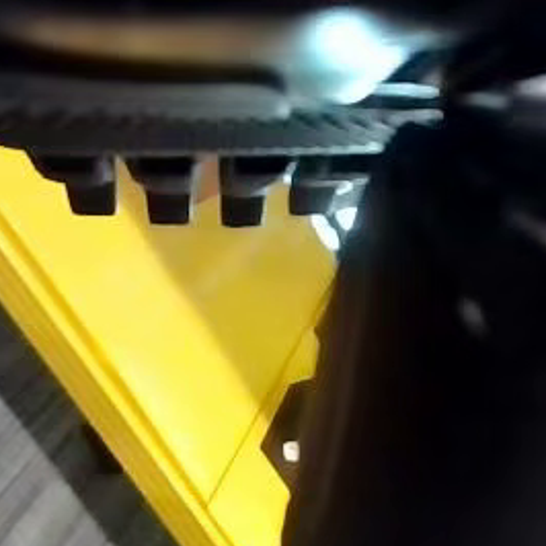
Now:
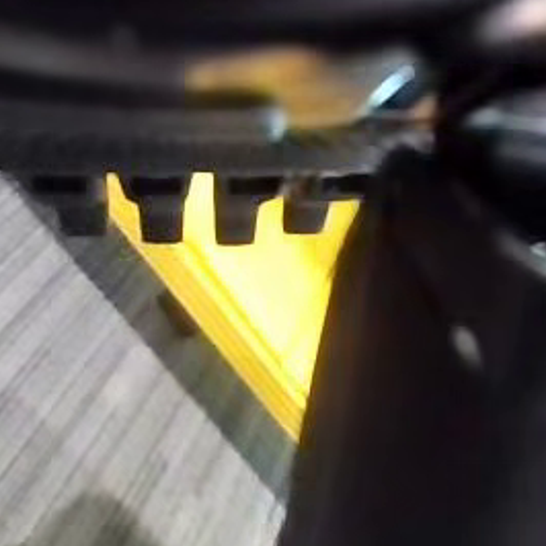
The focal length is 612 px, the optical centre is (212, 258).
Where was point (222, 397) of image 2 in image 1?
[148, 545]
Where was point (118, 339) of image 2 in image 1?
[32, 475]
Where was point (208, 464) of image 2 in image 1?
out of view
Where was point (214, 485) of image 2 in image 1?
out of view
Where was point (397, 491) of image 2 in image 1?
on the gripper
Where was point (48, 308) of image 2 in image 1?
out of view
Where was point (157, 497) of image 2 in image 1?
out of view
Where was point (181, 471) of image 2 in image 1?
out of view
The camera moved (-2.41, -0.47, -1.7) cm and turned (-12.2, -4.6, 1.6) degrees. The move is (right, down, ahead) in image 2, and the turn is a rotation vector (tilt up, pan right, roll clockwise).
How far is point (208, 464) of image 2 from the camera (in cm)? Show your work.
In image 1: out of view, so can't triangulate
Depth by eye ≈ 84.8 cm
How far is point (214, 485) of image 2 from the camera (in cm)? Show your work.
In image 1: out of view, so can't triangulate
Depth by eye ≈ 84.9 cm
